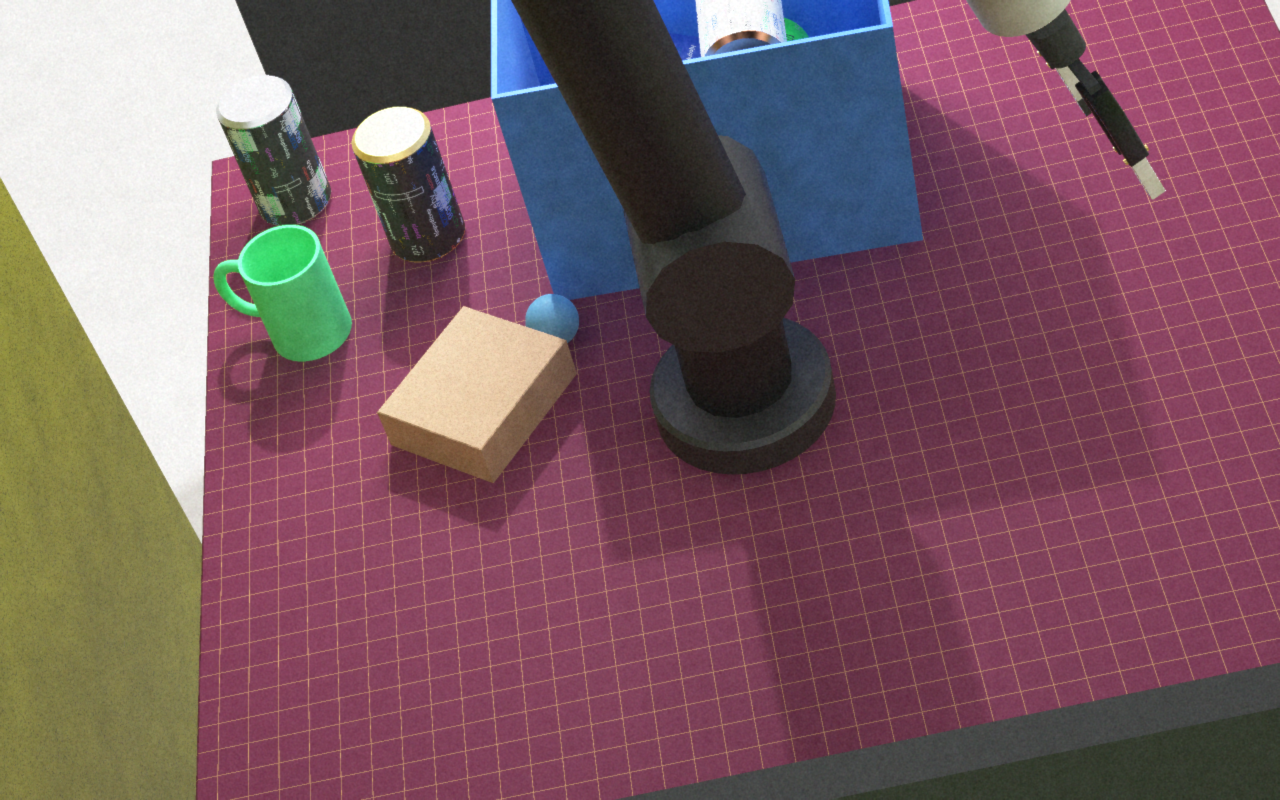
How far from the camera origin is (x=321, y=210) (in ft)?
6.442

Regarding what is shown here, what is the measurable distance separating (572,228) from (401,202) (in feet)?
0.518

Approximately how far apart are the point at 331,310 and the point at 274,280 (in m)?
0.064

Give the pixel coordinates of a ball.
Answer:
[553, 316]

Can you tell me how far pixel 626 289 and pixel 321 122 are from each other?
76.4 cm

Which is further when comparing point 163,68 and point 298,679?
point 163,68

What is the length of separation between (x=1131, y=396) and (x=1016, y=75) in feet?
1.228

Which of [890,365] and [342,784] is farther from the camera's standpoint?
[890,365]

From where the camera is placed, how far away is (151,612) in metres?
2.214

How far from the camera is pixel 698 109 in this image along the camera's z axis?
1.488m

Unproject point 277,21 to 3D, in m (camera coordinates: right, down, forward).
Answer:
(-0.381, -0.398, 2.377)

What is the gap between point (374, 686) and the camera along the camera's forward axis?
5.304ft

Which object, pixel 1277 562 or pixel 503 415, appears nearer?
pixel 1277 562

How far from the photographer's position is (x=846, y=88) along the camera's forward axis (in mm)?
1686

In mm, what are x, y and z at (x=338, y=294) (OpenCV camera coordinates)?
(-245, -86, 1840)

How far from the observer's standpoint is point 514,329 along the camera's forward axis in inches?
69.66

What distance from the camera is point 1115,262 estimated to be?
68.85 inches

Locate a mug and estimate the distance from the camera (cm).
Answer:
(290, 292), 179.2 cm

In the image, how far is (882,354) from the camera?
173.3 centimetres
